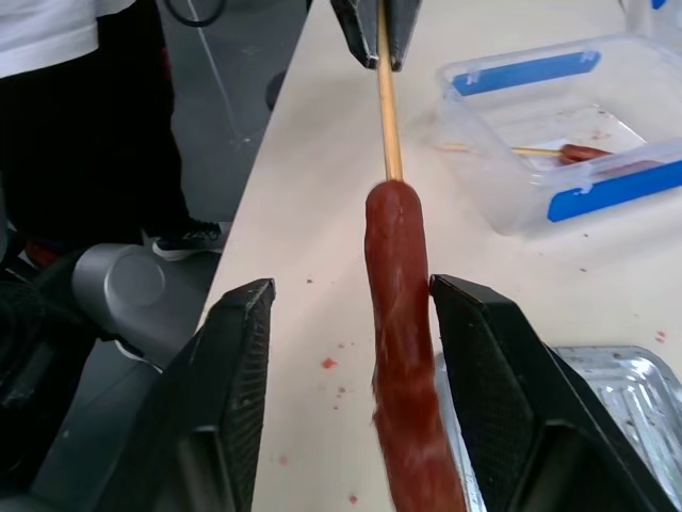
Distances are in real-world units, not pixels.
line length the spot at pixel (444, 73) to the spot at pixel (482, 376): 30.0 cm
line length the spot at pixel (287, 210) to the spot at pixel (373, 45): 19.8 cm
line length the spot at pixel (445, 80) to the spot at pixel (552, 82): 12.4 cm
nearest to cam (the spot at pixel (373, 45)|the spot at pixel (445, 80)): the spot at pixel (373, 45)
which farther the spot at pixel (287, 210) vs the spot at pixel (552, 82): the spot at pixel (552, 82)
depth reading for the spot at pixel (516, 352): 6.6 cm
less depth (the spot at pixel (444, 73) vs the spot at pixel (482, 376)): the spot at pixel (482, 376)
